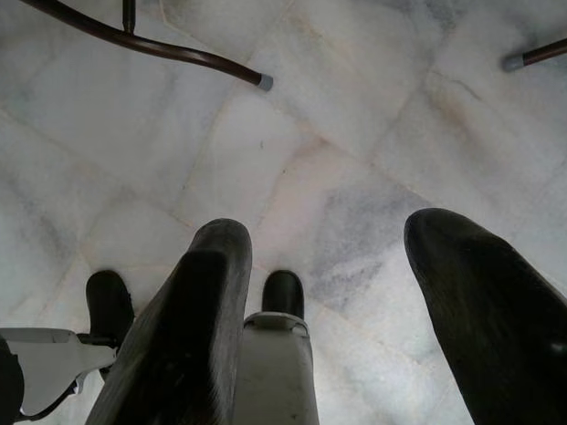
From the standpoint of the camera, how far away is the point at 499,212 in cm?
64.3

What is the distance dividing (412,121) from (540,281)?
626mm

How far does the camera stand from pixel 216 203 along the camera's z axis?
2.154 feet

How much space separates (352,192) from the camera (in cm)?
64.9

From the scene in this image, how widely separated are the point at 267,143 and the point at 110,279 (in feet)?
1.20

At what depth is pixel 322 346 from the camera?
64.2 cm

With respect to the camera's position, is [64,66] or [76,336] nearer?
[76,336]

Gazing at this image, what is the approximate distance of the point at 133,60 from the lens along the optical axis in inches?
26.42

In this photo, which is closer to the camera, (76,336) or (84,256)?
(76,336)

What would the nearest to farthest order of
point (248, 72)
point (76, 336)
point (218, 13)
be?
1. point (76, 336)
2. point (248, 72)
3. point (218, 13)

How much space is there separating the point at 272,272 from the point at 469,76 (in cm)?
49.5

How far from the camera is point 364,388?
0.64 meters

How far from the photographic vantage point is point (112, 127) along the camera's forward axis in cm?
66.8

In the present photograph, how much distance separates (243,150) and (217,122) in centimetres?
7.0

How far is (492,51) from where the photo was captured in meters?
0.65

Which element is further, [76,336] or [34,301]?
[34,301]

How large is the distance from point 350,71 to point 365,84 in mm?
36

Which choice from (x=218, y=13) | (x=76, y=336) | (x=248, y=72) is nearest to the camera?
(x=76, y=336)

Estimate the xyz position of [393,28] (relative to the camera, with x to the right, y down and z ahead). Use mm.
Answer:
(200, -332, 659)

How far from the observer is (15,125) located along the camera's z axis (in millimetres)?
675

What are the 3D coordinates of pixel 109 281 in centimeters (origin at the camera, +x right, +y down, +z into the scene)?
(-30.5, 12.1, 64.1)

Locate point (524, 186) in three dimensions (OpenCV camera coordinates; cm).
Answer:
(42.2, -4.6, 64.3)

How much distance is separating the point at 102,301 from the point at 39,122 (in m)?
0.35
